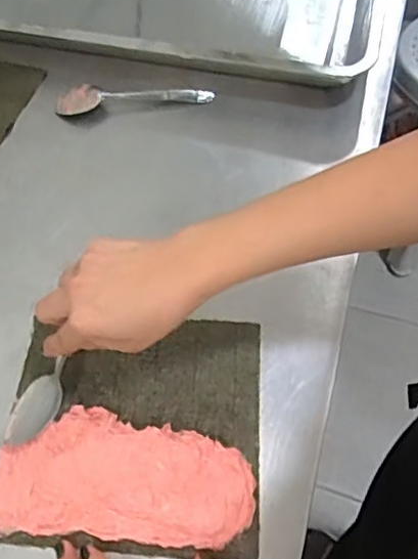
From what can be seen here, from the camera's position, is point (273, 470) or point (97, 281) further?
point (273, 470)

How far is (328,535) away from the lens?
116.9cm

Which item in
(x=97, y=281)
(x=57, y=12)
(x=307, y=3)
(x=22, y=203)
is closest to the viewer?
(x=97, y=281)

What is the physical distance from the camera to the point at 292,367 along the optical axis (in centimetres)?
50.6

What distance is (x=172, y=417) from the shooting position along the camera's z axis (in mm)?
484

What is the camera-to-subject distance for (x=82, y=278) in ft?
1.31

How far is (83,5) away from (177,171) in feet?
1.94

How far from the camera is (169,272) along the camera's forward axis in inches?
15.14

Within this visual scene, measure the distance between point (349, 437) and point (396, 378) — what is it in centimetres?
15.7

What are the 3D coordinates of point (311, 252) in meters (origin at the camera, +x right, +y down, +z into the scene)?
(0.063, -0.018, 0.381)

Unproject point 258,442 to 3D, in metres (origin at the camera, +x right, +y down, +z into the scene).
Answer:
(0.036, 0.121, 0.472)

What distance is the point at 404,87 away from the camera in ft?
3.77

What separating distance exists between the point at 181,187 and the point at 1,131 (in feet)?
0.70

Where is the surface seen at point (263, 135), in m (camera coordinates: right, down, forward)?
(0.055, -0.150, 0.616)

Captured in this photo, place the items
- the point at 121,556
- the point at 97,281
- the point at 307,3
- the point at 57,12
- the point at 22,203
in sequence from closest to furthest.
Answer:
1. the point at 97,281
2. the point at 121,556
3. the point at 22,203
4. the point at 307,3
5. the point at 57,12

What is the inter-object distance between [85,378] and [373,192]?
27.4cm

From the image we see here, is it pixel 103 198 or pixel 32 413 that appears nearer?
pixel 32 413

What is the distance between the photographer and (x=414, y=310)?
1.35 metres

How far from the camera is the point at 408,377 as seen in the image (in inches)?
51.41

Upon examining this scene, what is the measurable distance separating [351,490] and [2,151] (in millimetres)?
949

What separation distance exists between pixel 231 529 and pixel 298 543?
4.9 cm

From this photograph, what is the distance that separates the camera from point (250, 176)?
58.7cm
